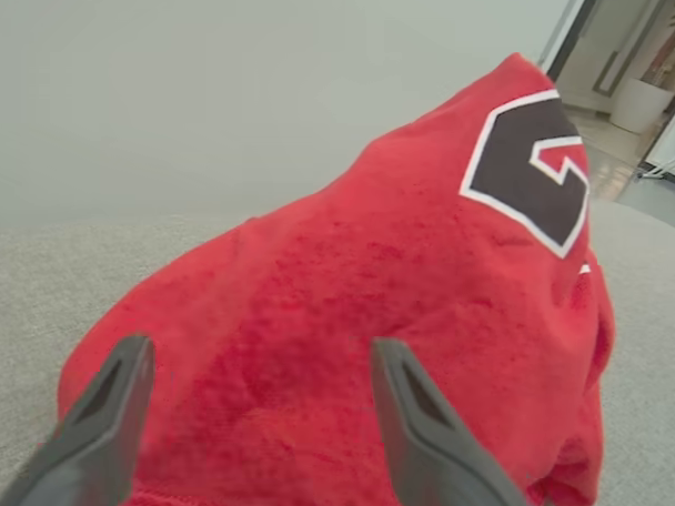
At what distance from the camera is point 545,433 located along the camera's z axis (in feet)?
0.58

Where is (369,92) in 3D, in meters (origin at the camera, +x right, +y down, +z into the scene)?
(0.042, -0.233, 0.870)

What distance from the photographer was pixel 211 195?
773 mm

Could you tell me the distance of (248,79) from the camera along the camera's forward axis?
718mm

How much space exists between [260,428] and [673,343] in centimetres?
42.7

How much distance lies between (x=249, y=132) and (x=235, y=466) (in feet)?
2.10

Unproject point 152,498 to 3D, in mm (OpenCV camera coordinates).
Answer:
(-62, 83, 167)

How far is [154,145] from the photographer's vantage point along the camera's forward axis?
2.226 ft

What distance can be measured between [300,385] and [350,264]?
41 millimetres

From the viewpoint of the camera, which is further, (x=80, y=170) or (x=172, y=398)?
(x=80, y=170)

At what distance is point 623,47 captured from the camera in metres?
4.17

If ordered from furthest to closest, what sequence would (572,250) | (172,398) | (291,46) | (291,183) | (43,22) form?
(291,183) > (291,46) > (43,22) > (572,250) > (172,398)

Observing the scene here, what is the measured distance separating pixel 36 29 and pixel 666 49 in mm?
4315

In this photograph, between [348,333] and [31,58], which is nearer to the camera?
[348,333]

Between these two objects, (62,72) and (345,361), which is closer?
(345,361)

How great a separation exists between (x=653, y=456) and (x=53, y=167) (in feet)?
2.03

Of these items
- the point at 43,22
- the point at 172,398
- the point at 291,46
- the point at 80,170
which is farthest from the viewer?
the point at 291,46

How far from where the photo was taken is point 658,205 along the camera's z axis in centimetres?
284.0

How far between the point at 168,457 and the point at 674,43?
14.973ft

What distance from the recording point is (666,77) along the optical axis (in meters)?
4.00

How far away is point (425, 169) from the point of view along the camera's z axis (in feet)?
0.60

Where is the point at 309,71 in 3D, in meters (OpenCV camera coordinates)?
(-0.041, -0.238, 0.774)

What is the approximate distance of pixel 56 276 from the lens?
0.921 feet
